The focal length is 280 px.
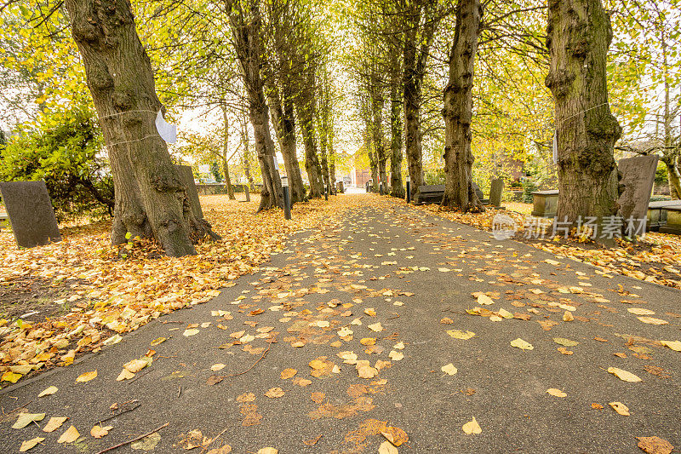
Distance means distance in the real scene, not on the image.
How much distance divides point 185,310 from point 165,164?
3058 mm

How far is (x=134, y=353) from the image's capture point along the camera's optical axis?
232 centimetres

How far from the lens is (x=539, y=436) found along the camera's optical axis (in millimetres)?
1384

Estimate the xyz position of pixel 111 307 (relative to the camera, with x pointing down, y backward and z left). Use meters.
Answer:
(0.88, -3.11, 2.51)

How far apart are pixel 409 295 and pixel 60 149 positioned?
979 centimetres

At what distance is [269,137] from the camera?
37.7ft

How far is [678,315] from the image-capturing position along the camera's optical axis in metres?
2.48

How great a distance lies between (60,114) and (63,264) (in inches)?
227

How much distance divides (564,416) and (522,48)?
11194mm

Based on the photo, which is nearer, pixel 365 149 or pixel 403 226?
pixel 403 226

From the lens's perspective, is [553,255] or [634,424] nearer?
[634,424]

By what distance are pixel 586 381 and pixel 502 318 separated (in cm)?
84

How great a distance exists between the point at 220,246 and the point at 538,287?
5.41 metres

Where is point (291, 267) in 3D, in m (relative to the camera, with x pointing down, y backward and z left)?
(0.66, -4.56, 0.79)

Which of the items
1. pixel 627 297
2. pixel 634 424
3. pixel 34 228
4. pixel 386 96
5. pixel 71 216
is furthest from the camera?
pixel 386 96

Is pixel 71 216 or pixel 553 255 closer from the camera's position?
pixel 553 255

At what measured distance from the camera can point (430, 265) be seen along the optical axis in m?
4.27

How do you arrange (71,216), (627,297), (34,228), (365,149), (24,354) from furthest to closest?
(365,149) → (71,216) → (34,228) → (627,297) → (24,354)

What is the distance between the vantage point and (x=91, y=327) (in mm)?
2709

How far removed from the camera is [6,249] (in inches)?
247

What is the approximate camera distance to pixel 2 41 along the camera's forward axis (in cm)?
1405

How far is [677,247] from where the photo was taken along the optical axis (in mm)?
4422

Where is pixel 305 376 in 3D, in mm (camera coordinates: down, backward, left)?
(1022, -1938, 241)
